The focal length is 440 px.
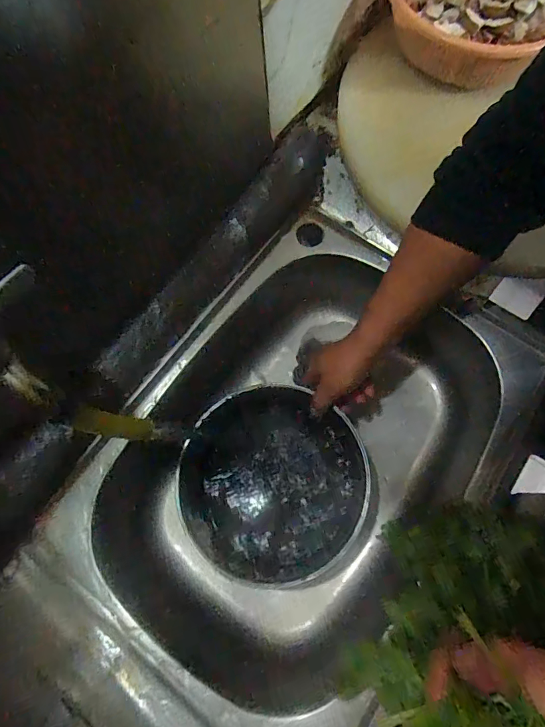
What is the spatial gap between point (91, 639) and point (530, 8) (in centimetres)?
82.8

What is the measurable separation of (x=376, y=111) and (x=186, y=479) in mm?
583

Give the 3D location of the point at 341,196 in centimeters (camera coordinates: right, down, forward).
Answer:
(10.0, -24.1, 60.1)

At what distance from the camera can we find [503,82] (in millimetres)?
465

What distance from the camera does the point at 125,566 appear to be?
68.9 centimetres

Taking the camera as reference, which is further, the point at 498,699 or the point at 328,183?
the point at 328,183

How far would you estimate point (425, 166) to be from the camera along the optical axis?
0.545 metres

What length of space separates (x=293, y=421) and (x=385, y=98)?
0.480 meters

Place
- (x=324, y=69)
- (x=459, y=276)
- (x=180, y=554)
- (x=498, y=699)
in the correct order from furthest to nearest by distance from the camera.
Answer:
(x=180, y=554) > (x=324, y=69) > (x=459, y=276) > (x=498, y=699)

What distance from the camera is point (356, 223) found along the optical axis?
0.603 m

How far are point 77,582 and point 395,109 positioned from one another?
687mm

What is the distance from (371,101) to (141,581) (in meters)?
0.755

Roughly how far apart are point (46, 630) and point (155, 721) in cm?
14.1

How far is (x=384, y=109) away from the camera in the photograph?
545 millimetres

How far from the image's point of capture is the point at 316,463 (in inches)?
26.46

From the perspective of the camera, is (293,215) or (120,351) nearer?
(120,351)

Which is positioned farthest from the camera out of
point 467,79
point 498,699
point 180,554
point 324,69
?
point 180,554

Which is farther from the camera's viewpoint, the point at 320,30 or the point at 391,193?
the point at 391,193

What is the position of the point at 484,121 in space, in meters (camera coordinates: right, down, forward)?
(0.181, -0.206, 0.343)

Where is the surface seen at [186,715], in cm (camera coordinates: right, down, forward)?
(-8.2, 34.5, 47.0)

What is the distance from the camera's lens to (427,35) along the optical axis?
47.3 centimetres

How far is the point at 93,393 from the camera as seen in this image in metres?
0.546

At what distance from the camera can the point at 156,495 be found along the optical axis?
0.714m
